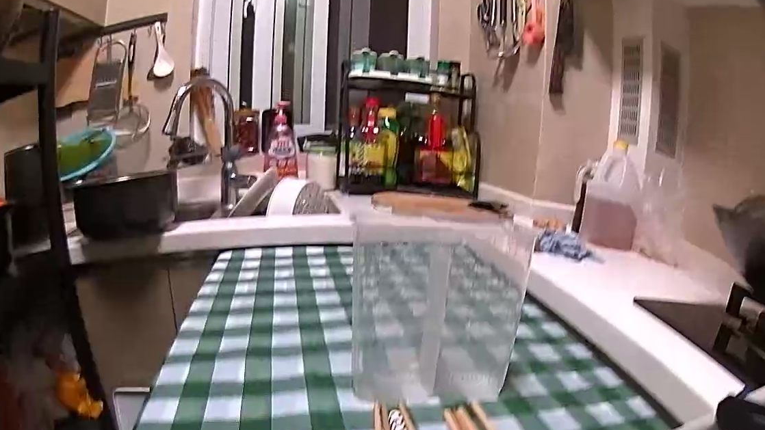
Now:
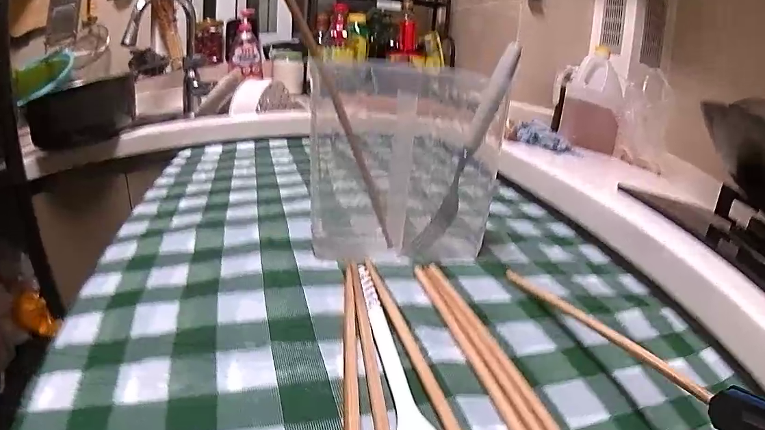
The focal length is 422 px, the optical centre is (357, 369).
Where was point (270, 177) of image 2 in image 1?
[310, 295]
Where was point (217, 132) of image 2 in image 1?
[257, 235]
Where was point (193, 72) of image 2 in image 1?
[231, 164]
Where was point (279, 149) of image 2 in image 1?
[316, 258]
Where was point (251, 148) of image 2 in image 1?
[289, 255]
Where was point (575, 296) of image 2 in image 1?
[585, 429]
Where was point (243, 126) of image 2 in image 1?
[281, 231]
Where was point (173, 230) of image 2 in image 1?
[223, 353]
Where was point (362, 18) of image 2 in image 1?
[392, 112]
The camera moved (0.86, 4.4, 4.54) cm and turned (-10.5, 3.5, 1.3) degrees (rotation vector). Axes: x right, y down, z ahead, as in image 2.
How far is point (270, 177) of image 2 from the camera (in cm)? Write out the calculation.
Same point in image 1: (310, 295)
Lens distortion: too large to triangulate
Depth: about 49.0 cm
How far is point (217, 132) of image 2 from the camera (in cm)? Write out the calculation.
Same point in image 1: (257, 235)
Lens distortion: too large to triangulate
Depth: about 62.8 cm
